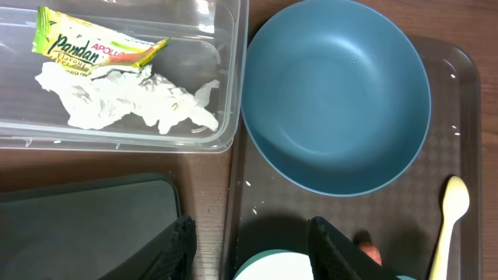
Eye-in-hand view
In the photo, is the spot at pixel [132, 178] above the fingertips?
yes
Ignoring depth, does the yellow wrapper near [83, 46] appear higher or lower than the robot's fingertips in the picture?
higher
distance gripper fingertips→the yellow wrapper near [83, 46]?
0.263 m
